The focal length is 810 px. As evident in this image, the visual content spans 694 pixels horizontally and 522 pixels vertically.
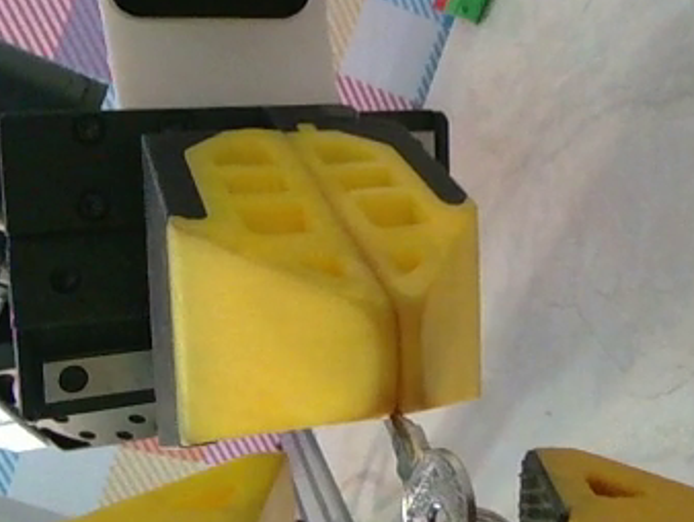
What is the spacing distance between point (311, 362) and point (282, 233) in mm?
25

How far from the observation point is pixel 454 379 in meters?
0.116

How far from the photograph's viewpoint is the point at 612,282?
0.415 meters

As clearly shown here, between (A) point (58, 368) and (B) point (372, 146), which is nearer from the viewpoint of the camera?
(B) point (372, 146)

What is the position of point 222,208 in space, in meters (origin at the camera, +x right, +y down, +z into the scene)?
(-0.019, -0.008, 0.123)

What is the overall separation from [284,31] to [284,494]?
114 mm

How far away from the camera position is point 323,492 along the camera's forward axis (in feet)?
2.322

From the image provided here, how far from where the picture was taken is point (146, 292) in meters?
0.174

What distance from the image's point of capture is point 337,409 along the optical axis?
0.107 meters

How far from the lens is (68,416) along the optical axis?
0.587ft

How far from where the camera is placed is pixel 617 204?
0.429 m

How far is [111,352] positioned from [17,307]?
0.022 metres

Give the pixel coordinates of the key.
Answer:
(430, 483)

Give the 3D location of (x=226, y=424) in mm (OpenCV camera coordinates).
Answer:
(-17, 23, 117)

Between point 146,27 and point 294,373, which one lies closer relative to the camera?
point 294,373

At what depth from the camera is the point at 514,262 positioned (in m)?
0.520

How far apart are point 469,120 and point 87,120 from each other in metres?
0.527
